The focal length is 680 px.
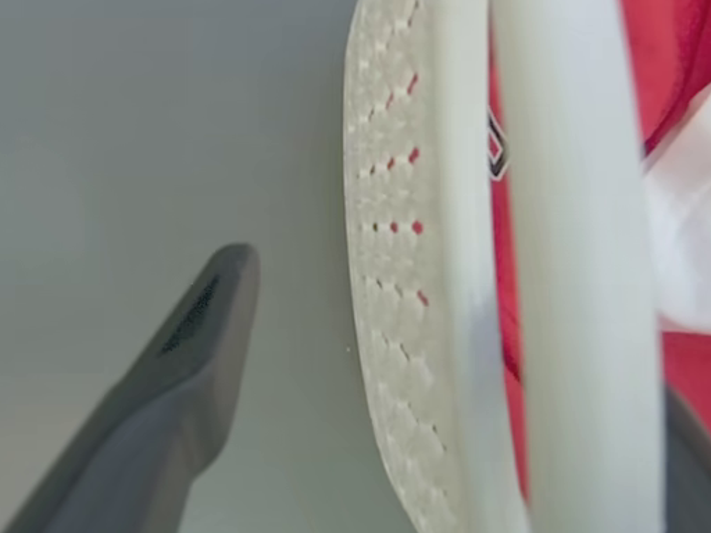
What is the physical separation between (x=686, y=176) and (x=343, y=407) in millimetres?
112

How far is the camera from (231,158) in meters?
0.185

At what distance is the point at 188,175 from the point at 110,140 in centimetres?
2.2

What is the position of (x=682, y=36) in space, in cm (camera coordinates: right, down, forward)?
(7.3, -5.1, 14.4)

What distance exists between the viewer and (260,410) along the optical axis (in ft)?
0.632

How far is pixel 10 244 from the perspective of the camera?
0.169m

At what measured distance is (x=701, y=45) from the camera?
0.145m

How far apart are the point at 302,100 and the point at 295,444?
0.325 feet

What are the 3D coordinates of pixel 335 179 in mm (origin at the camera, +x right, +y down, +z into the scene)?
(-6, -26, 195)

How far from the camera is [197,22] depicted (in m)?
0.180

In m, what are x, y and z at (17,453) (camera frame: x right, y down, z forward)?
(-0.086, 0.047, 0.173)

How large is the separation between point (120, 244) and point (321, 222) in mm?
55

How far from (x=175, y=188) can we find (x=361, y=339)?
66 mm

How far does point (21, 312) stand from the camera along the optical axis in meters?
0.171

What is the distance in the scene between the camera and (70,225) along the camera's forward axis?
0.569ft

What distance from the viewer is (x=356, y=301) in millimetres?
193

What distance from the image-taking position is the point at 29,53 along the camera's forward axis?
167mm

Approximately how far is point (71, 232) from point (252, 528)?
96mm
